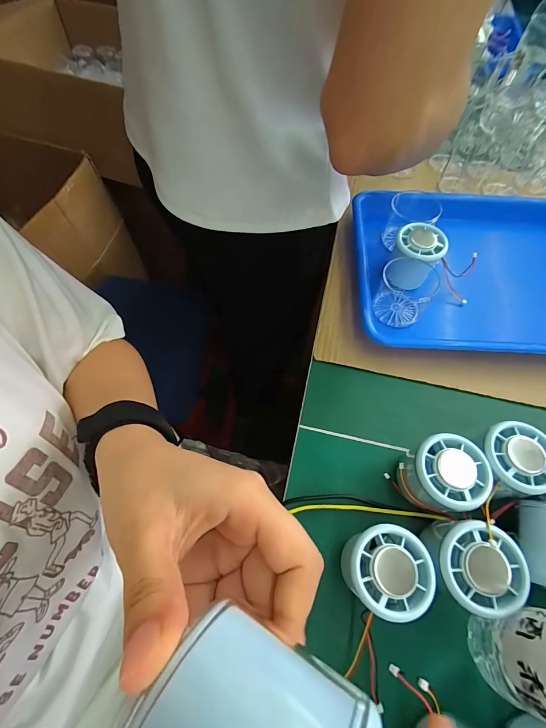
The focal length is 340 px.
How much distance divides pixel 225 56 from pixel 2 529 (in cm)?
32.1

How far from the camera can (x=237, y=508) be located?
0.477 ft

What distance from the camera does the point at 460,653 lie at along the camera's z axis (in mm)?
254

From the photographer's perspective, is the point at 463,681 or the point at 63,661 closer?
the point at 463,681

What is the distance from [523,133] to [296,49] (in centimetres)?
50.9

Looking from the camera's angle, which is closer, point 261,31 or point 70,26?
point 261,31

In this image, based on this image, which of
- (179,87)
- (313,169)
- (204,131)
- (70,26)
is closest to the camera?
(179,87)

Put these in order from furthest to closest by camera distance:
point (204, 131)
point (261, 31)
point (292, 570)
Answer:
1. point (204, 131)
2. point (261, 31)
3. point (292, 570)

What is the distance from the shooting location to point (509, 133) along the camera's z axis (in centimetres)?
50.3

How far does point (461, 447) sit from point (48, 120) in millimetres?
990

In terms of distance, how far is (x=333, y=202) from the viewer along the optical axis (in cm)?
32.5

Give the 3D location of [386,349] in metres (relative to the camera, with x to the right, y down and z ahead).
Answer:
(0.127, -0.016, 0.375)

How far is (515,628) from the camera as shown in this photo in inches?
8.45

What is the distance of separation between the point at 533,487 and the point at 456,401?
0.360 ft

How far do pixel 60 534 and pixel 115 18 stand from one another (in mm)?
1169

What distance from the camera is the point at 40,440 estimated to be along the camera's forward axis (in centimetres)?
22.5

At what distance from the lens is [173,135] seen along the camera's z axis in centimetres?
26.8

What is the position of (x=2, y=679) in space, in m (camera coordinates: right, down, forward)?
(-0.188, 0.220, 0.234)

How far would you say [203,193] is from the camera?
311 millimetres

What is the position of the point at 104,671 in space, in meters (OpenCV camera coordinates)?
(-0.162, 0.296, 0.323)

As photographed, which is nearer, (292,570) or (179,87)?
(292,570)

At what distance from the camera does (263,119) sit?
0.816ft

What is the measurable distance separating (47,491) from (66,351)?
0.363ft
